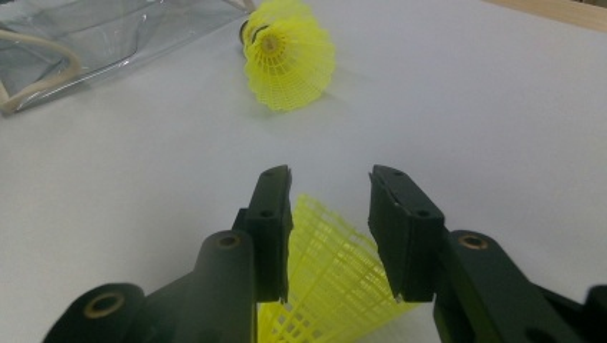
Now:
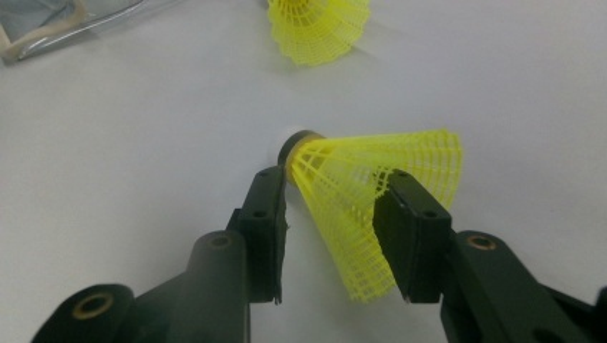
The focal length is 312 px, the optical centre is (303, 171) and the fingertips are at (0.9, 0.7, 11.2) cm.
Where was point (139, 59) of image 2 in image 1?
[129, 108]
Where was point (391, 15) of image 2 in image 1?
[357, 61]
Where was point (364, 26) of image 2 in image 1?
[333, 72]
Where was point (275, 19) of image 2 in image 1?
[252, 71]
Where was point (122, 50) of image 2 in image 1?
[113, 100]
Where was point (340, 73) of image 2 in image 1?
[312, 117]
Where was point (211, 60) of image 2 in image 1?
[195, 108]
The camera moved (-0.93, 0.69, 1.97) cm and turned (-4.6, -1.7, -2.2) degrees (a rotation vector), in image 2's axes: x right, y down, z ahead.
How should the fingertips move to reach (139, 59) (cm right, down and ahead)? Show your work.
Match in image 1: (129, 108)
Lens distortion: small
Corrected for the turn = (129, 108) rotated by (4.6, 1.7, 2.2) degrees = (141, 76)
Shift in y = 76 - 59 = 17 px
Pixels from centre = 76 - 171 = -95 px
Depth = (focal length × move down - pixels from centre × move ahead) / shift = (312 × 0.69 - (-95) × 1.97) / 17 = (215.28 - (-187.15)) / 17 = 402.43 / 17 = 23.7 cm
Right of the camera ≈ -12.6 cm
Down from the camera ≈ -8.6 cm
Offset = (right, down, depth) - fingertips = (-12.6, -8.6, 23.7) - (0.9, 0.7, 11.2) = (-13.5, -9.3, 12.5) cm
If I closed now, would that point be between the fingertips? no
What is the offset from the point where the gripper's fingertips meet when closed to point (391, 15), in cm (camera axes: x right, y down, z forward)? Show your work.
Match in image 1: (357, 61)
Lens distortion: small, but the parallax is too slight for a reliable depth
Estimated depth ≈ 23.6 cm
Right of the camera = (x - centre x) × depth / focal length = (391 - 303) × 23.6 / 312 = 6.7 cm
Down from the camera = (y - centre y) × depth / focal length = (15 - 171) × 23.6 / 312 = -11.8 cm
Offset = (right, down, depth) - fingertips = (6.7, -11.8, 23.6) - (0.9, 0.7, 11.2) = (5.8, -12.5, 12.4) cm
If I closed now, would that point be between the fingertips? no
